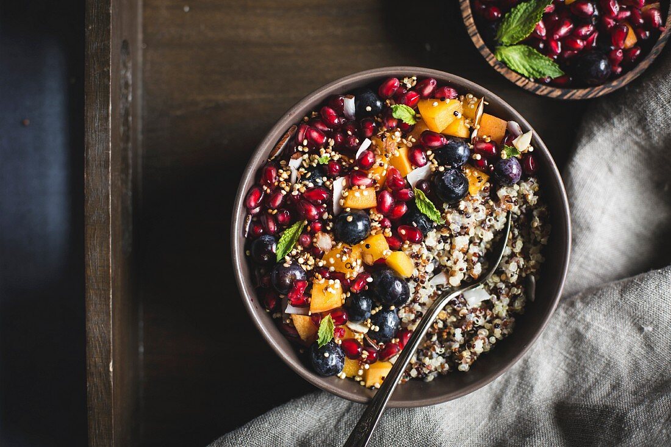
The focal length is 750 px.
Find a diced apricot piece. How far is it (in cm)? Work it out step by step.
Location: (438, 113)
Edges: (421, 114), (461, 110)
Apparent size = √((461 - 421)² + (114 - 110)²) = 40 px
Real size ≈ 1.8 cm
Depth = focal length × real size / apparent size = 750 × 1.8 / 40 = 33.8 cm
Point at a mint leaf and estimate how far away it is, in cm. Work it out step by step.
Location: (527, 61)
Edges: (495, 51), (563, 74)
Apparent size = √((563 - 495)² + (74 - 51)²) = 72 px
Real size ≈ 3.5 cm
Depth = focal length × real size / apparent size = 750 × 3.5 / 72 = 36.5 cm
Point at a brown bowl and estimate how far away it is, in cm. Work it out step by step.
Location: (502, 348)
Edges: (244, 177), (548, 316)
Apparent size = √((548 - 244)² + (316 - 177)²) = 334 px
Real size ≈ 15.2 cm
Depth = focal length × real size / apparent size = 750 × 15.2 / 334 = 34.1 cm
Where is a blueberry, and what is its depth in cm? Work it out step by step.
Location: (592, 67)
Edges: (574, 66), (610, 68)
Apparent size = √((610 - 574)² + (68 - 66)²) = 36 px
Real size ≈ 1.8 cm
Depth = focal length × real size / apparent size = 750 × 1.8 / 36 = 37.5 cm
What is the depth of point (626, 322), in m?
0.372
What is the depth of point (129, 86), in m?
0.388
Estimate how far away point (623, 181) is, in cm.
39.0
